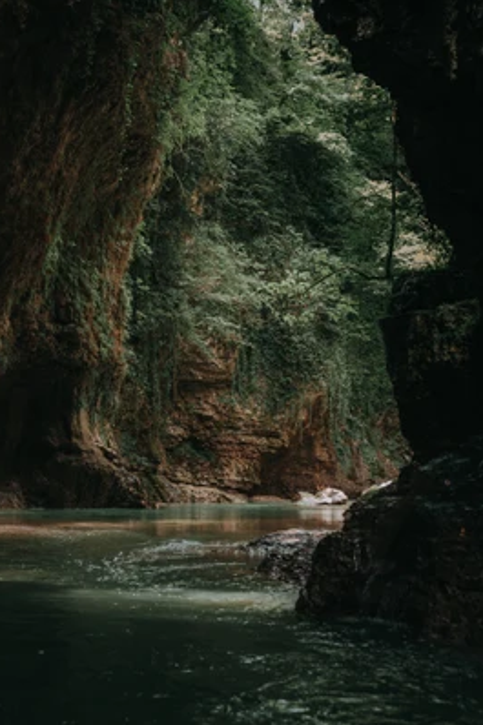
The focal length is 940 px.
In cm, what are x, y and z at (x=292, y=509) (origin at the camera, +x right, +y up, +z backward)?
(113, -327, -2141)

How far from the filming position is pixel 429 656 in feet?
14.7

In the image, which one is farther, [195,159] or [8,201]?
[195,159]

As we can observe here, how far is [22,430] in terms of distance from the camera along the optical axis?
17576 mm

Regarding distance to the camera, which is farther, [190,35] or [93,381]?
[93,381]

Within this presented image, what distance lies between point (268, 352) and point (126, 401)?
5.06m

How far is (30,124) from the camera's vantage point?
39.1 feet

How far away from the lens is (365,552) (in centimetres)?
581

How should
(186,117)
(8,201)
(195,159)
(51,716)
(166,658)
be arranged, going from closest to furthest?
(51,716), (166,658), (8,201), (186,117), (195,159)

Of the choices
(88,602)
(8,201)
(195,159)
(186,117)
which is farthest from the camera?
(195,159)

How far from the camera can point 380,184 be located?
24055 millimetres

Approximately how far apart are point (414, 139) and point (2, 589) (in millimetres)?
4154

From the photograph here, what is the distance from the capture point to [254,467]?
26235 mm

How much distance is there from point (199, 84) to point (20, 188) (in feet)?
14.5

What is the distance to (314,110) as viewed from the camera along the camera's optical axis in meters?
26.6

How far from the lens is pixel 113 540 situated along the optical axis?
1084 centimetres

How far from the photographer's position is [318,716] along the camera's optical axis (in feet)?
11.0

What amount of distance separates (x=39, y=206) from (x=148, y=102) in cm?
239

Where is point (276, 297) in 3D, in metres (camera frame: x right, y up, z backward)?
(0.90, 1.69, -24.48)

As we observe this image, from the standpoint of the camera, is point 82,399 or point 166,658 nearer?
point 166,658

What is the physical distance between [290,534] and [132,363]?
41.5 feet

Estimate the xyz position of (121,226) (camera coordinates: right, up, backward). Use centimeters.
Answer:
(-217, 245, -1678)

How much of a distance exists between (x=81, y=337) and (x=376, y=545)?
11877 mm
